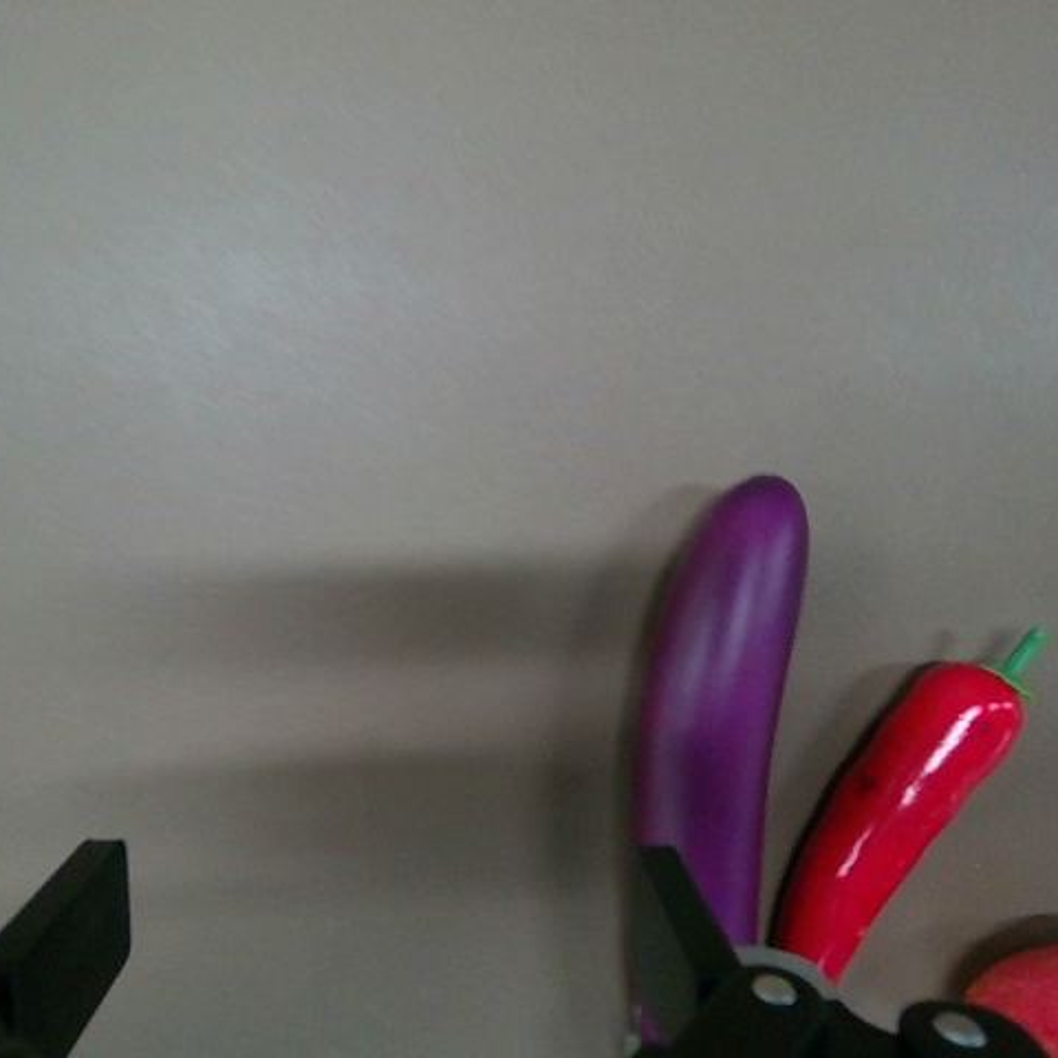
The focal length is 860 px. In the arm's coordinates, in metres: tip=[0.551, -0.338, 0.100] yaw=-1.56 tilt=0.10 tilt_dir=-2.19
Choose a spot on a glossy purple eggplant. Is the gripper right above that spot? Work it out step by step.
Glossy purple eggplant: pixel (721, 649)
Going straight down, the gripper lands at: (377, 690)
Gap right in the picture ≈ 0.097 m
Gap up in the picture ≈ 0.018 m
Picture right, in the arm's axes = (cos(yaw), sin(yaw)) = (cos(-1.56), sin(-1.56)) = (0.011, -1.000)
Picture up, in the arm's axes = (-sin(yaw), cos(yaw)) = (1.000, 0.011)
Move = gap right × picture right + gap up × picture up = 0.097 × (0.011, -1.000) + 0.018 × (1.000, 0.011) = (0.019, -0.097) m
Target = tip + move = (0.551, -0.338) + (0.019, -0.097) = (0.570, -0.435) m
Length of the move = √(0.019² + (-0.097)²) = 0.099 m
Lined up (within 0.02 m)? 0.099 ≥ 0.02, so no
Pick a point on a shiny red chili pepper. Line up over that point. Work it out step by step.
Shiny red chili pepper: pixel (951, 732)
Going straight down, the gripper lands at: (377, 690)
Gap right in the picture ≈ 0.173 m
Gap up in the picture ≈ -0.014 m
Picture right, in the arm's axes = (cos(yaw), sin(yaw)) = (cos(-1.56), sin(-1.56)) = (0.011, -1.000)
Picture up, in the arm's axes = (-sin(yaw), cos(yaw)) = (1.000, 0.011)
Move = gap right × picture right + gap up × picture up = 0.173 × (0.011, -1.000) + (-0.014) × (1.000, 0.011) = (-0.012, -0.173) m
Target = tip + move = (0.551, -0.338) + (-0.012, -0.173) = (0.539, -0.511) m
Length of the move = √((-0.012)² + (-0.173)²) = 0.173 m
Lined up already (within 0.02 m)? 0.173 ≥ 0.02, so no
